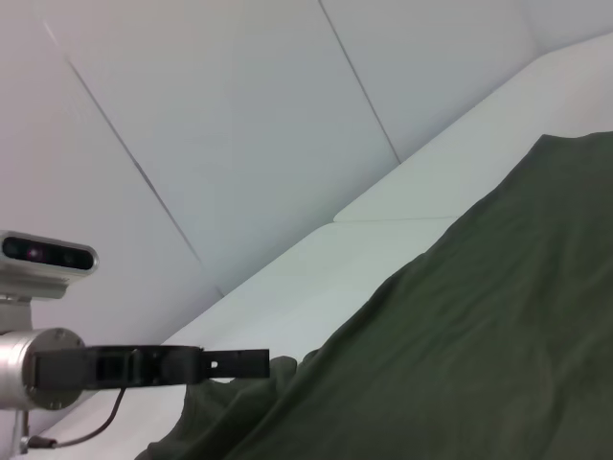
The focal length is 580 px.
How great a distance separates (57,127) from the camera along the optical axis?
0.79 m

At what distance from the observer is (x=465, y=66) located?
3.587 ft

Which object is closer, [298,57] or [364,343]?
[364,343]

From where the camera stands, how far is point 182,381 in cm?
30.1

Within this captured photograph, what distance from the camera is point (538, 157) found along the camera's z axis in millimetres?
667

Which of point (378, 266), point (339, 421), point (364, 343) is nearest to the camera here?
point (339, 421)

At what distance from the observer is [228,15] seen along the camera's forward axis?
0.89m

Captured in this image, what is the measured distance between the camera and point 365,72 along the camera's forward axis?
0.99 meters

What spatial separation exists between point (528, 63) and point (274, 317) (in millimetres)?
801

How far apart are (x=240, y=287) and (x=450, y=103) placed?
53.0 centimetres

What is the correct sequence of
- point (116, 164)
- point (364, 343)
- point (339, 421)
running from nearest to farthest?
point (339, 421), point (364, 343), point (116, 164)

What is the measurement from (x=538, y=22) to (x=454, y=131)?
0.33 metres

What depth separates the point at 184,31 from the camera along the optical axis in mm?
860

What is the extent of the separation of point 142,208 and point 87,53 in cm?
22.4

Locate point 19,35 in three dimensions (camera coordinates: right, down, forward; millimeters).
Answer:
(-382, -257, 765)

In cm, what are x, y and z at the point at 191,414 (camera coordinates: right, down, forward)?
(-10.8, 16.2, 52.2)

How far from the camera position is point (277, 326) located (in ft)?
2.15

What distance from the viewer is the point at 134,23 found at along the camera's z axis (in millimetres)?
829

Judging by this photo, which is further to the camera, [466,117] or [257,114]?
[466,117]

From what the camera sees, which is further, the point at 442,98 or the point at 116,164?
the point at 442,98

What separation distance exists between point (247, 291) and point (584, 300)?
518 millimetres

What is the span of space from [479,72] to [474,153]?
34.2cm

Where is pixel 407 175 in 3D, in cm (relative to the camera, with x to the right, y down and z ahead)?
(15.2, -9.1, 92.4)
